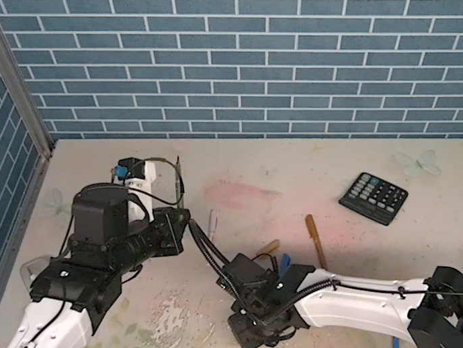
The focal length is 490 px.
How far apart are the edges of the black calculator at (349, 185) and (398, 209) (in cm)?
12.1
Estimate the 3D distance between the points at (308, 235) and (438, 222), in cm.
29.6
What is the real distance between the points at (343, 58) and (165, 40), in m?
0.383
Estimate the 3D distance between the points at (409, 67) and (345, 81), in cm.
14.2
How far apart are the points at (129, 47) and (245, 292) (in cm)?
62.5
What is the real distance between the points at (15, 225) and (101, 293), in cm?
69.4
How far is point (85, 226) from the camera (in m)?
0.584
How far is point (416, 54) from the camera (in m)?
1.076
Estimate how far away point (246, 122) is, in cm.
122.4
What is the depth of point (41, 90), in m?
1.147
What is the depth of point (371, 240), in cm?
106.3
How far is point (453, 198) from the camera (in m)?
1.136
